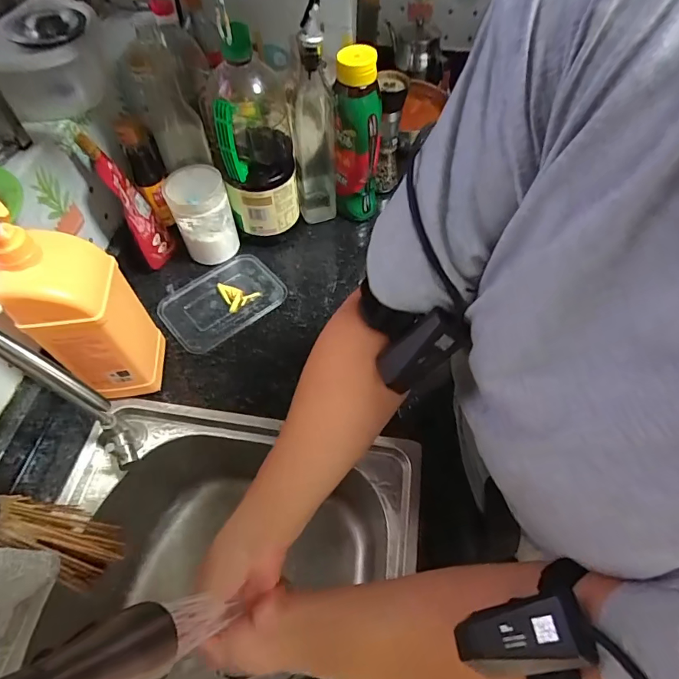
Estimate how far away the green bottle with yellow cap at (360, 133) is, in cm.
65.0
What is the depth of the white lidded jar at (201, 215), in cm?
64.8
